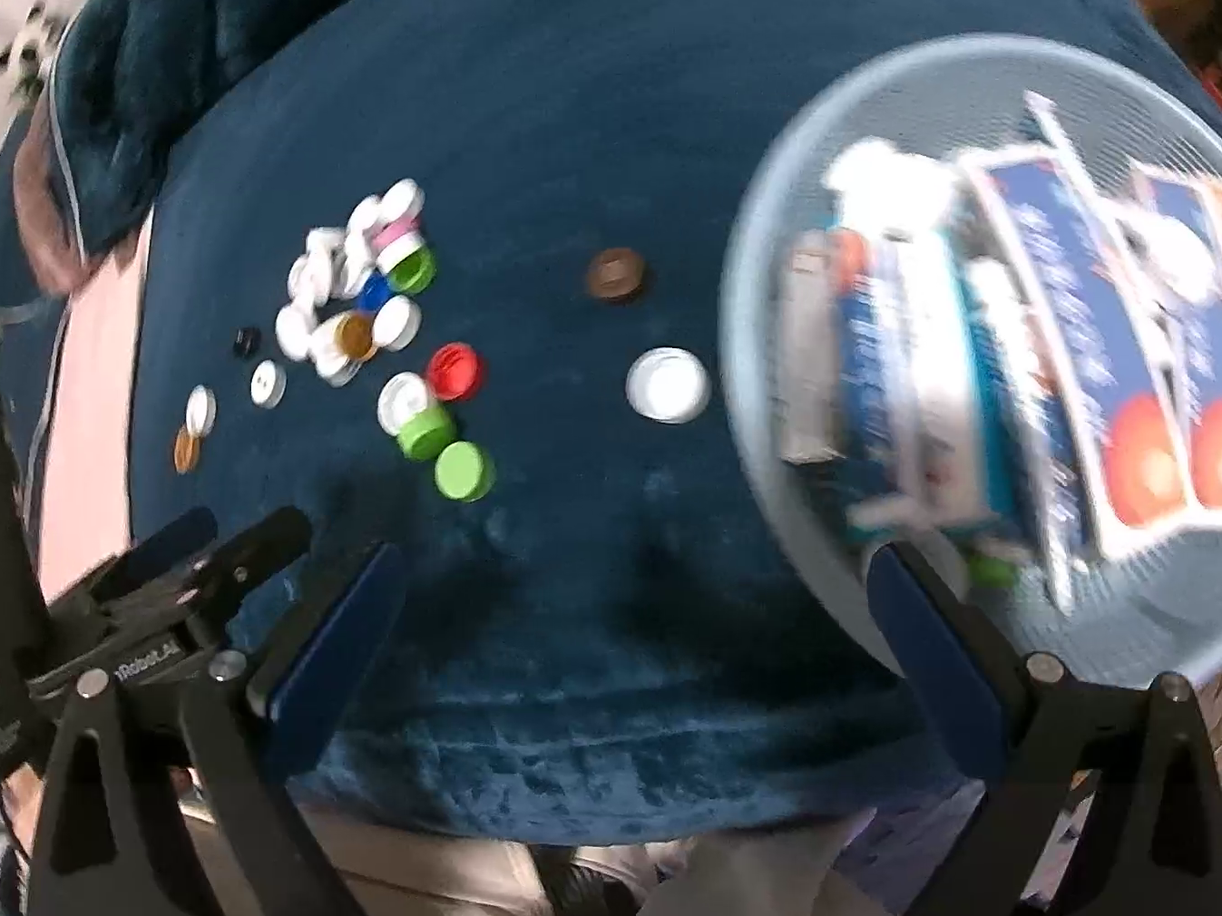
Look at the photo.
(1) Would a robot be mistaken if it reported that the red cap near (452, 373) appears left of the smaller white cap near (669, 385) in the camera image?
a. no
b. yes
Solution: a. no
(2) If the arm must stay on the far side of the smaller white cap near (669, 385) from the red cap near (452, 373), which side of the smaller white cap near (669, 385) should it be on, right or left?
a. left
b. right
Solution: b. right
